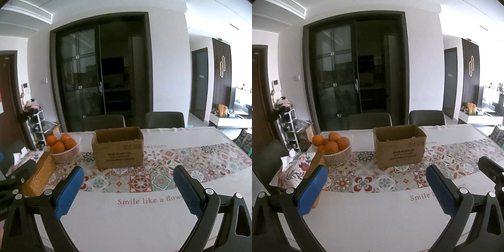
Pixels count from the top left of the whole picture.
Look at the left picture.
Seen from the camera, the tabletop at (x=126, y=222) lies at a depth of 1ft.
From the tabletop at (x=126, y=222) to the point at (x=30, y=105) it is 7ft.
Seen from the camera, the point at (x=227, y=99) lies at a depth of 7ft.
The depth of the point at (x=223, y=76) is 7ft.
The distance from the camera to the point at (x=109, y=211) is 1ft.
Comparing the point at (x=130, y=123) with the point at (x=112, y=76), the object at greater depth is the point at (x=130, y=123).
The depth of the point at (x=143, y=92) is 6ft.
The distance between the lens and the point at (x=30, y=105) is 5ft.
